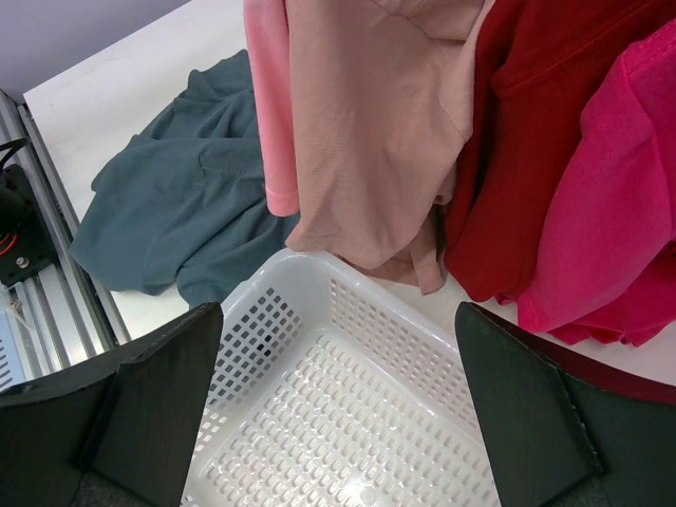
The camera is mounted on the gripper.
the table at column 127, row 74 depth from viewpoint	66.6 centimeters.
pixel column 102, row 333 camera range	46.8 centimeters.
pixel column 245, row 121 range from camera	49.3 centimeters.
pixel column 632, row 57 observed depth	16.2 centimeters.
pixel column 578, row 25 vs pixel column 545, row 149 nearer	Pixel column 578, row 25.
depth to pixel column 540, row 45	19.4 centimeters.
